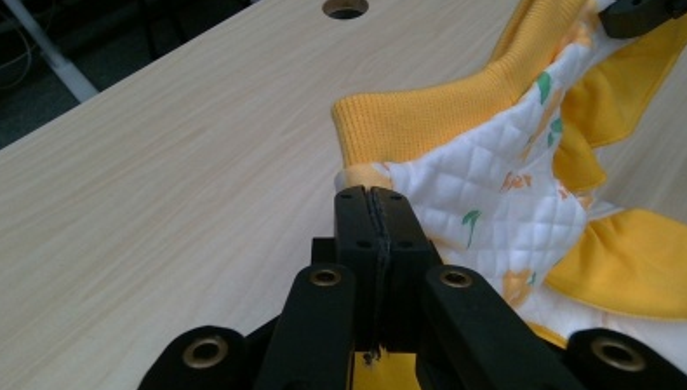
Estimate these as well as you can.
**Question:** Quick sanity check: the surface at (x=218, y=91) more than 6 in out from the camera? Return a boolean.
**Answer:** true

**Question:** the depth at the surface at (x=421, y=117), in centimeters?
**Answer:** 11.4

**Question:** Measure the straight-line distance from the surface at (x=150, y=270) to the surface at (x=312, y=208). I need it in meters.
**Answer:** 0.115

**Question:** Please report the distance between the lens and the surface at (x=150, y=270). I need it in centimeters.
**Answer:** 24.4

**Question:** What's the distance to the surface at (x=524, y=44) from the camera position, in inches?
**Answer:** 5.7

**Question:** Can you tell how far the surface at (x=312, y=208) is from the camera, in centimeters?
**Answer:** 26.8

